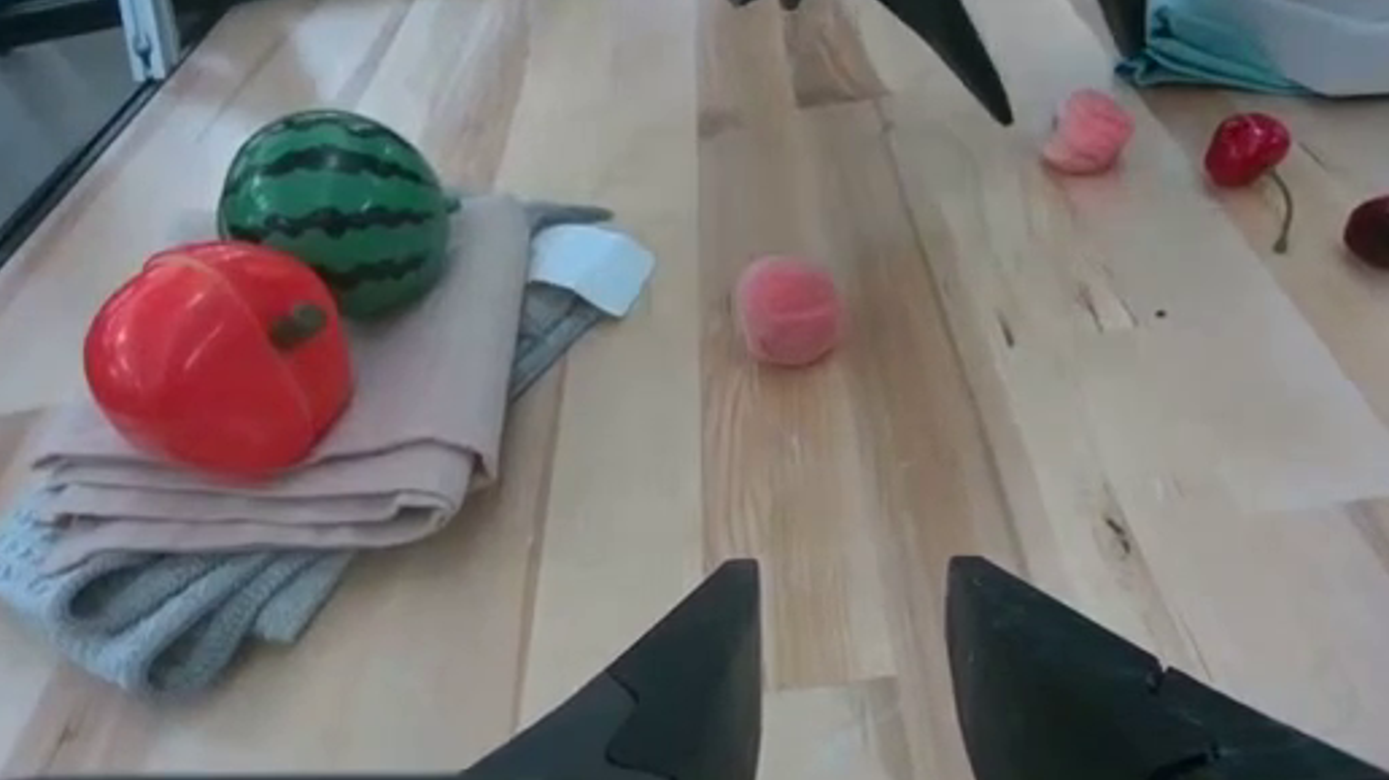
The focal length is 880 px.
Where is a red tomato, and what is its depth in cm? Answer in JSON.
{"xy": [219, 379], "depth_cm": 20.4}
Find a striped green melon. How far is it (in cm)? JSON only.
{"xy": [333, 195], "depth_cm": 23.6}
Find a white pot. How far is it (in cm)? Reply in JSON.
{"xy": [1341, 55], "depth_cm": 30.1}
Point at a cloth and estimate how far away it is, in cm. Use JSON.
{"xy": [1204, 52], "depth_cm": 33.2}
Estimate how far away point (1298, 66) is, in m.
0.313
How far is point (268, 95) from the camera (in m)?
0.475
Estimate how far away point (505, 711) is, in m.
0.204
